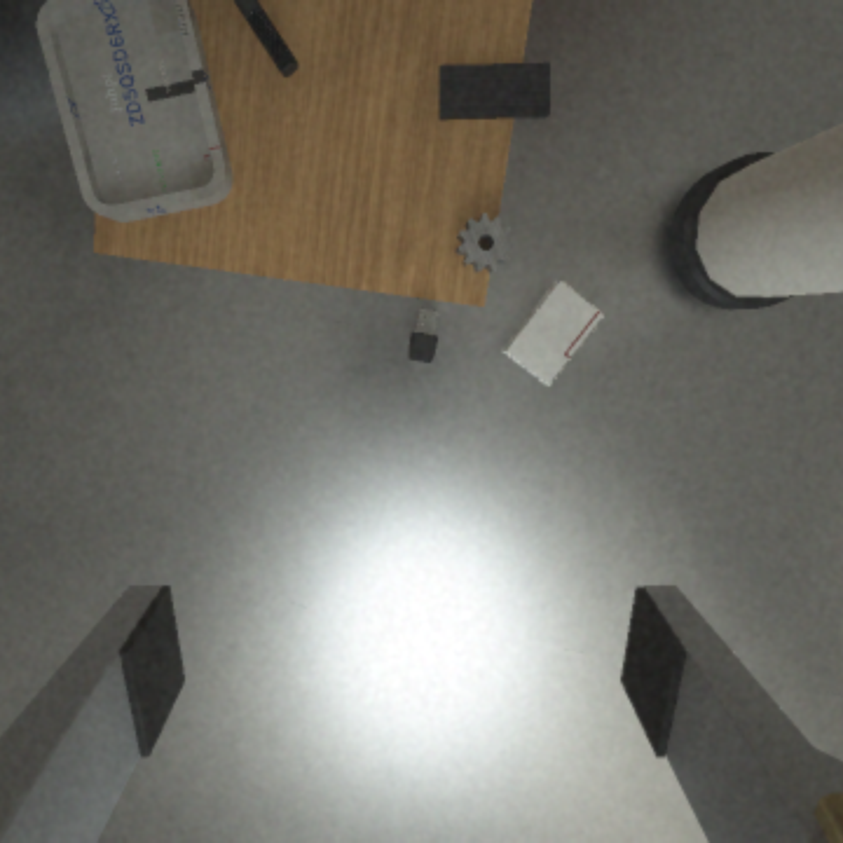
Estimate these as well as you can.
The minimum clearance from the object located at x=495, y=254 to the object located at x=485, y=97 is 2.3 in.
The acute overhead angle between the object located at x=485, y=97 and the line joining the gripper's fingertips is 2 degrees.
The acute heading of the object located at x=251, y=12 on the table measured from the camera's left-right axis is 56 degrees.
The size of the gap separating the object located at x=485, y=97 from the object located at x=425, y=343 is 4.4 in.
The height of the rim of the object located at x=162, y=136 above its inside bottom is 0.4 in.
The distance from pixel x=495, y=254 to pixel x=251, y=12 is 7.5 in.
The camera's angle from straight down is 10 degrees.
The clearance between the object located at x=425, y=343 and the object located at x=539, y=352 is 1.7 in.
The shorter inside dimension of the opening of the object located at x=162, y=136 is 2.9 in.
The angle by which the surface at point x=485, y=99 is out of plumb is 90 degrees.
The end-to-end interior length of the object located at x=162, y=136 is 4.2 in.
